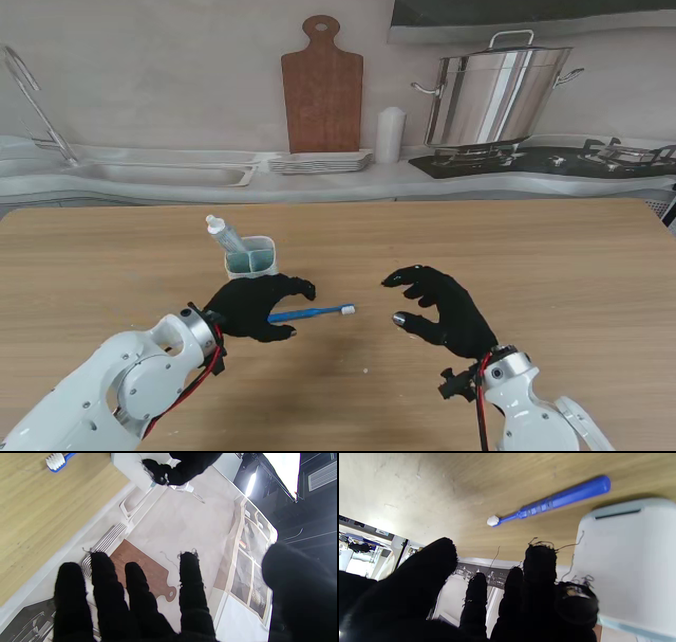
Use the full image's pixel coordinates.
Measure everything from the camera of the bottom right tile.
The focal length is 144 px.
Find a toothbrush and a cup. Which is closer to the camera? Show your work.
Toothbrush: at (549, 501), depth: about 16.1 cm
Cup: at (626, 563), depth: about 12.1 cm
Compare the depths: 12.1 < 16.1
Closer to the camera: cup
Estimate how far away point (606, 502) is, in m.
0.15
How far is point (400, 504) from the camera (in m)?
0.32
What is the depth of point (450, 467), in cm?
16.3
